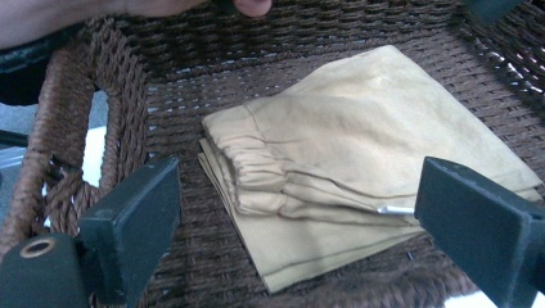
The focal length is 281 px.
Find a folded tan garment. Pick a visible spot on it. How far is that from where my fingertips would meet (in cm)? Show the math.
Where the fingertips would meet: at (294, 169), depth: about 11.2 cm
Folded tan garment: at (360, 167), depth: about 21.4 cm
Ahead = object depth - fingertip depth = 21.4 - 11.2 = 10.2 cm
Right of the fingertips: about 5.9 cm
Down from the fingertips: about 0.4 cm
Distance = sqrt(ahead^2 + right^2 + down^2) = sqrt(10.2^2 + 5.9^2 + 0.4^2) = 11.8 cm
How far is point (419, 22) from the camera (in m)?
0.32
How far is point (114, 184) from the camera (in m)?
0.17
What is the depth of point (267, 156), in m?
0.21
